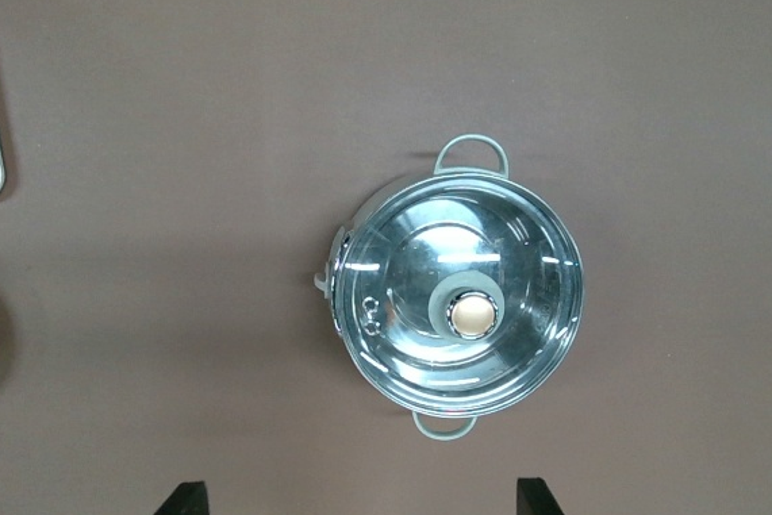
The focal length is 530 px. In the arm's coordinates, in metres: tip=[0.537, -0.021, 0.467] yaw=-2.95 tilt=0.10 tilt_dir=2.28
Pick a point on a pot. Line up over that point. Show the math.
Pot: at (459, 306)
Spot straight below the gripper: (365, 282)
Gap right in the picture ~ 0.081 m
Gap up in the picture ~ -0.008 m
Picture right, in the arm's axes = (cos(yaw), sin(yaw)) = (cos(-2.95), sin(-2.95)) = (-0.982, -0.190)
Picture up, in the arm's axes = (-sin(yaw), cos(yaw)) = (0.190, -0.982)
Move = gap right * picture right + gap up * picture up = 0.081 * (-0.982, -0.190) + (-0.008) * (0.190, -0.982) = (-0.081, -0.008) m
Goal = tip + move = (0.537, -0.021) + (-0.081, -0.008) = (0.456, -0.029) m
Distance to move = sqrt((-0.081)**2 + (-0.008)**2) = 0.081 m
Lined up before moving (within 0.02 m)? 0.081 >= 0.02, so no
